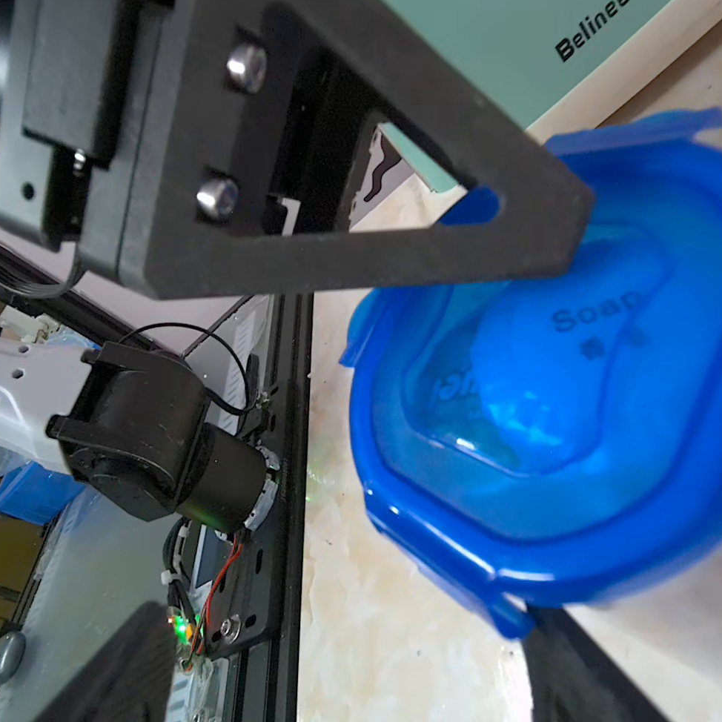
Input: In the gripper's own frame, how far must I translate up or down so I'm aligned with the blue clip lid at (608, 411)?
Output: up by 1.6in
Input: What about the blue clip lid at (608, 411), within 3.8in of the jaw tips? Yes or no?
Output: yes
